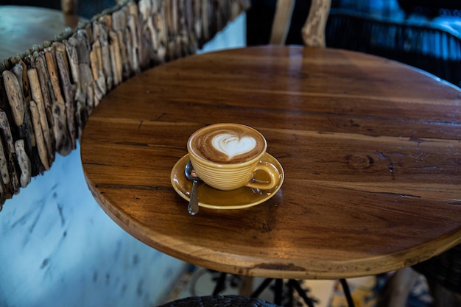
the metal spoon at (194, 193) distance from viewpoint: 36.7 in
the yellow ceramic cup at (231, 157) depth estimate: 35.8 in
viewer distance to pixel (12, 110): 40.5 in
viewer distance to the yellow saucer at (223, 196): 37.2 in
